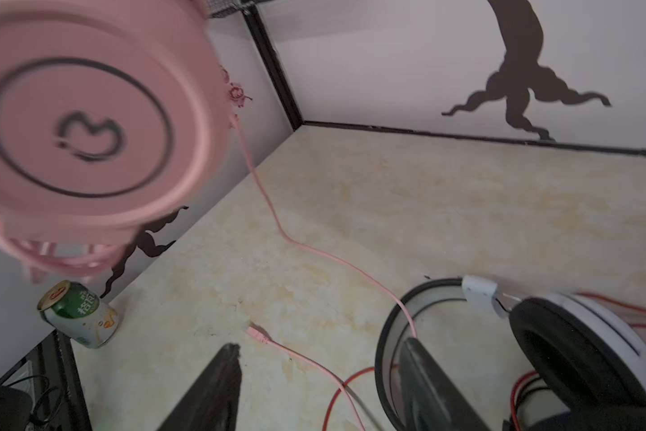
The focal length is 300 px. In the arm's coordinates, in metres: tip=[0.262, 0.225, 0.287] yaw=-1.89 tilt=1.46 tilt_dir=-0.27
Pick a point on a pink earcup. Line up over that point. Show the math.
Pink earcup: pixel (54, 114)
Going straight down, the gripper lands: below the picture
Error right in the picture: about -0.062 m
Error up in the picture: about 0.045 m
Picture right, in the arm's axes = (cos(yaw), sin(yaw)) = (cos(-1.89), sin(-1.89)) = (-0.314, -0.949)
Picture up, in the arm's axes = (-sin(yaw), cos(yaw)) = (0.949, -0.314)
Move = error right * picture right + error up * picture up = -0.062 * (-0.314, -0.949) + 0.045 * (0.949, -0.314) = (0.062, 0.045) m
Target = tip + move = (0.262, 0.225) + (0.062, 0.045) = (0.324, 0.270) m
Distance to move = sqrt(0.062^2 + 0.045^2) = 0.077 m
Lined up to begin with (within 0.02 m)? 0.077 >= 0.02, so no
